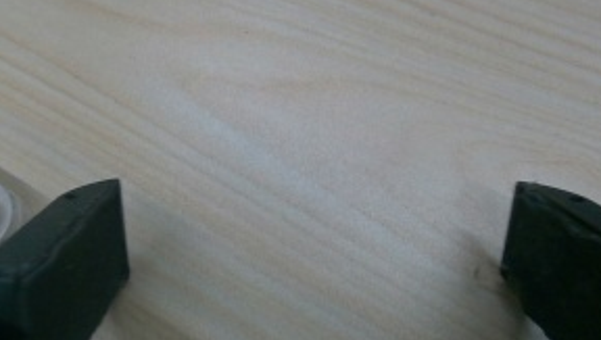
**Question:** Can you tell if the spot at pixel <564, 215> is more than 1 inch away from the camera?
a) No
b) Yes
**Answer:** b

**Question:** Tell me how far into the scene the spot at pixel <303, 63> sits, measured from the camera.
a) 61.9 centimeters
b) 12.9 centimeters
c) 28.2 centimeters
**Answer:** b

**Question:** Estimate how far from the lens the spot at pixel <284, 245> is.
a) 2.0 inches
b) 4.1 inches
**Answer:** b

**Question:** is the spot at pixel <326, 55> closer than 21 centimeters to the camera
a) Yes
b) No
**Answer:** a

